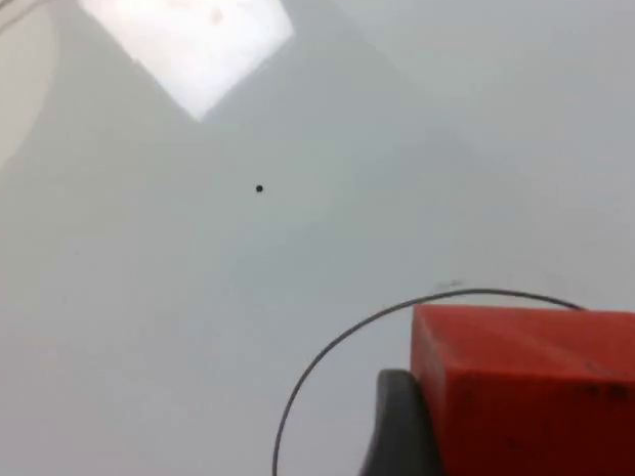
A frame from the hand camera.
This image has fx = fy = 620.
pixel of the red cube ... (534, 392)
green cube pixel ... Not in frame
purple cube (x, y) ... Not in view
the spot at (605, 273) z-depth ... 24 cm
